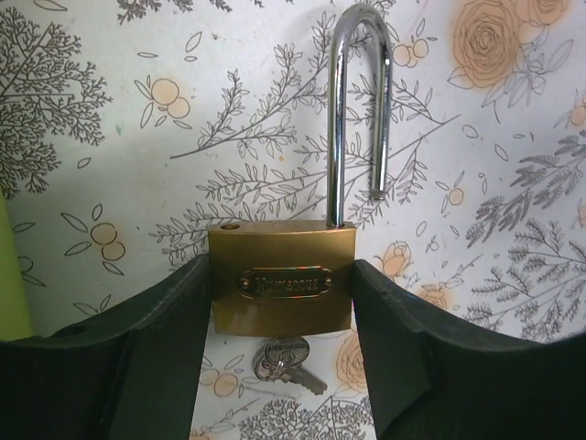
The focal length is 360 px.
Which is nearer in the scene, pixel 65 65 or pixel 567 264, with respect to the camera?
pixel 65 65

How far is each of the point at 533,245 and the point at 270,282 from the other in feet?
0.56

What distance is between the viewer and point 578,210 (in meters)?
0.22

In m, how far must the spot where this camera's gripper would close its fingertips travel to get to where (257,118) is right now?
0.06

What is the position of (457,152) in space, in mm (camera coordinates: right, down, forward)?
(87, -36, 182)

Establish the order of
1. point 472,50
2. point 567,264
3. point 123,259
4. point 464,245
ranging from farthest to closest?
point 567,264 → point 464,245 → point 472,50 → point 123,259

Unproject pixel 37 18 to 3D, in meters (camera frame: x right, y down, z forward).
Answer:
(-0.085, -0.070, 0.122)

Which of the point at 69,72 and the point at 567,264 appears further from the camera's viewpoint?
the point at 567,264

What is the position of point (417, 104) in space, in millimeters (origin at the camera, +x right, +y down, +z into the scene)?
(63, -56, 170)

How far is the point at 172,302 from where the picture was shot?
96 millimetres

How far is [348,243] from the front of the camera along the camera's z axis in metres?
0.14

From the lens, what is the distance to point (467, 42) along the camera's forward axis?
0.557 ft

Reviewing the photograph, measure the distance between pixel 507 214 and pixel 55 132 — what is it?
0.732 ft

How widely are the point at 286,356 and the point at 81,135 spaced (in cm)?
13.1

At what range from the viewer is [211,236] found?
13.4 centimetres

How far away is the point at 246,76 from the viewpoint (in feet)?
0.48

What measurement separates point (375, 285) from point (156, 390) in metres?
0.07

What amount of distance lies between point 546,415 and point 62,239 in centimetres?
15.4

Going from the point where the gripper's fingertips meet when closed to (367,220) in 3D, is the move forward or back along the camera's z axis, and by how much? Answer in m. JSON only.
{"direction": "forward", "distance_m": 0.026}

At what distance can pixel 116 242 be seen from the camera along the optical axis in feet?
0.48

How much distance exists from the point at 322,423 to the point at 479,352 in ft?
0.56

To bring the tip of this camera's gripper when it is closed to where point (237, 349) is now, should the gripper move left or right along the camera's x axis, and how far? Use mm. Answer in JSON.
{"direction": "left", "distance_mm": 22}

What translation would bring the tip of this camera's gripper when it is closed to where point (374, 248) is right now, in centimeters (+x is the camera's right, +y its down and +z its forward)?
(4.6, -0.5, 3.1)

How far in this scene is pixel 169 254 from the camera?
152mm

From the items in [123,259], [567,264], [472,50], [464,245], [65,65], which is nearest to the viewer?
[65,65]

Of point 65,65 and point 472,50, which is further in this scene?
point 472,50

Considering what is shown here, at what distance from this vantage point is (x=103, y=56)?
0.13m
